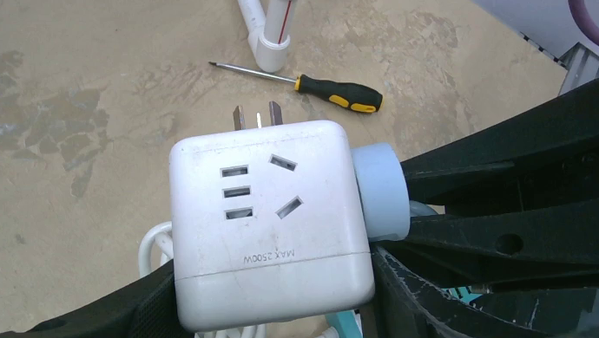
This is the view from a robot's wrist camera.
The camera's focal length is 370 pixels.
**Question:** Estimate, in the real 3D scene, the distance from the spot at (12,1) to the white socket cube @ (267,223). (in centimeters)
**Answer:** 45.9

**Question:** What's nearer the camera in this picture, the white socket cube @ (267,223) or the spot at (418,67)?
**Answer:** white socket cube @ (267,223)

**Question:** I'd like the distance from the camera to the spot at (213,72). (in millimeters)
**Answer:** 421

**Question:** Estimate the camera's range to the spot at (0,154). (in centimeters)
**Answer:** 33.4

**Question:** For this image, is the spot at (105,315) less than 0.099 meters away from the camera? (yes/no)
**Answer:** Yes.

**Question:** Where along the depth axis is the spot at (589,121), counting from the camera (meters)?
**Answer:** 0.128

